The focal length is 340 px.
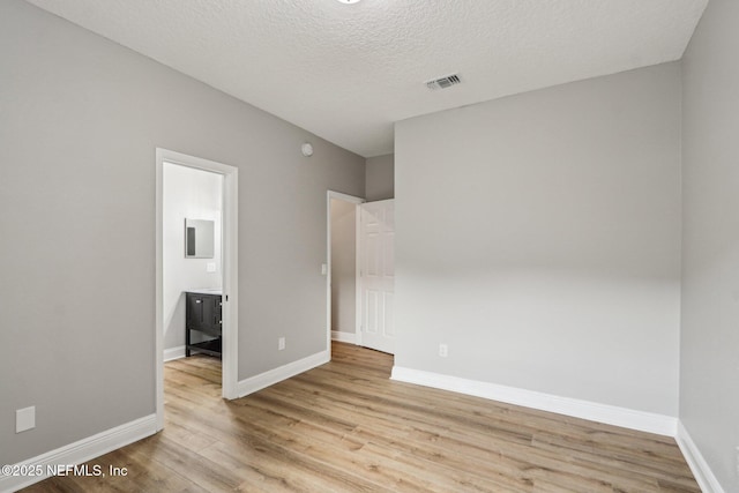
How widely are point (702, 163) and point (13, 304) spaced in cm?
420

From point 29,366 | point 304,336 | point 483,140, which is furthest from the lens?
point 304,336

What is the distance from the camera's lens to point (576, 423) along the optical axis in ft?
9.02

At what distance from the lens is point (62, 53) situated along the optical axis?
214 centimetres

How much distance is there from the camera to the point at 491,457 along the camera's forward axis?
228cm

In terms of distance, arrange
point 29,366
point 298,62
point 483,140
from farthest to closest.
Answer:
point 483,140 > point 298,62 > point 29,366

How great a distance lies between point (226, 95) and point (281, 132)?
27.3 inches

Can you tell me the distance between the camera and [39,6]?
2.03 metres

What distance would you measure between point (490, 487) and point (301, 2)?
304cm

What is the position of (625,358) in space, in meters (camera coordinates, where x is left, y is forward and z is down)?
(-2.02, 2.70, 0.89)

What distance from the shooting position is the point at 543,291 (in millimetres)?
3029

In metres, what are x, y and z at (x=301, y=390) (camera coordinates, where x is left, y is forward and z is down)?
(0.68, 3.41, 1.44)

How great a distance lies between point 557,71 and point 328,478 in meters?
3.40

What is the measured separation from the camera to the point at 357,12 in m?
2.09

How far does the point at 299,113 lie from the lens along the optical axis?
3.62m

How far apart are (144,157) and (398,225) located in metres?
2.40

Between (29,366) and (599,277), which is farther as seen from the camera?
(599,277)

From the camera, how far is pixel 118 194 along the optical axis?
240cm

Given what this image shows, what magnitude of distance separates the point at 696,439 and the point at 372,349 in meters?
3.46

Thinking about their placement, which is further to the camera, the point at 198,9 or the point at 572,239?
the point at 572,239

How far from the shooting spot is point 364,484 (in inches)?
79.0

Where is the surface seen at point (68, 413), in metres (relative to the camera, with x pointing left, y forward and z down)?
(1.89, 2.15, 1.05)

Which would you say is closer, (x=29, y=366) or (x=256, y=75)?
(x=29, y=366)
